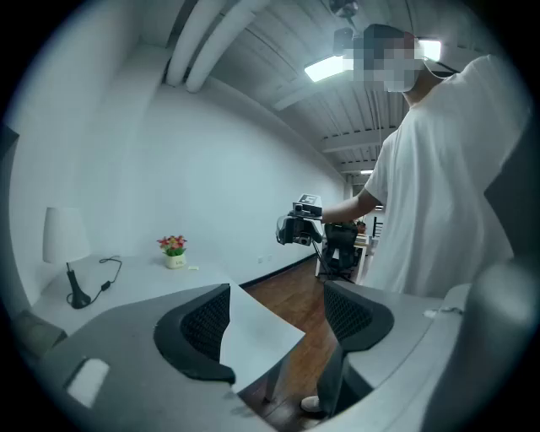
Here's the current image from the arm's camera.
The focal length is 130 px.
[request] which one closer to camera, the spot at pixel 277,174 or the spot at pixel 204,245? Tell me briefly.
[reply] Pretty sure it's the spot at pixel 204,245.
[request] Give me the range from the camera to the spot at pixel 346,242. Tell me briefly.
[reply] Close to 1.74 m.
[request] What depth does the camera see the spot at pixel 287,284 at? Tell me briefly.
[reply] I'd estimate 1.83 m.
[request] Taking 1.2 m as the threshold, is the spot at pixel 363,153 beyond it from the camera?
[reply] yes
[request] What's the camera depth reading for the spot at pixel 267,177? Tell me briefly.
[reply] It's roughly 1.69 m from the lens.
